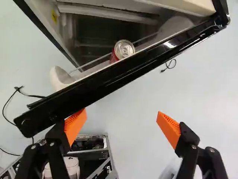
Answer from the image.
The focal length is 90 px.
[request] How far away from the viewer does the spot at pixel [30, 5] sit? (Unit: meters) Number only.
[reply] 0.170
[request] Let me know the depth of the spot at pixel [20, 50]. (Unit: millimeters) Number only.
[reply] 703
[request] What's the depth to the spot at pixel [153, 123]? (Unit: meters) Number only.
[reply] 1.110
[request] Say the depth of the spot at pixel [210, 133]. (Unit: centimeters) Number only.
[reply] 137.5
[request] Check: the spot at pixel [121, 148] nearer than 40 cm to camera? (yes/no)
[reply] no
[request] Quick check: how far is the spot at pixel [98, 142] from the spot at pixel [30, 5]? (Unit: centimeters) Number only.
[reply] 90.9
